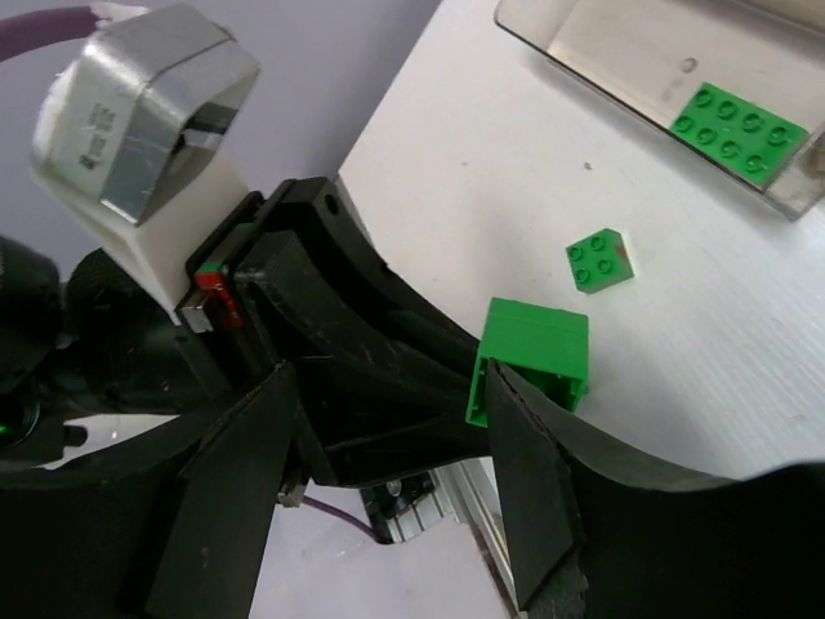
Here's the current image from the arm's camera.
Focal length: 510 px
range the green plate at pixel (737, 129) to the small green brick at pixel (600, 259) (millimeters) = 100
the tray distance to camera (millimeters) = 341
width (the small green brick) (millimeters) = 36
the green plate distance from viewpoint (millimeters) = 273
